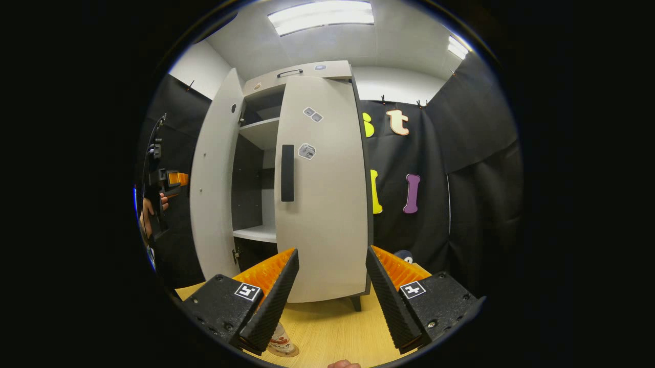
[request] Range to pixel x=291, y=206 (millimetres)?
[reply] I'd say 320 mm.
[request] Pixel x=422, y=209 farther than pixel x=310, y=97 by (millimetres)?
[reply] 523 mm behind.
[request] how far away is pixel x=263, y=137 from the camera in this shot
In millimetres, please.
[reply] It's 589 mm away.
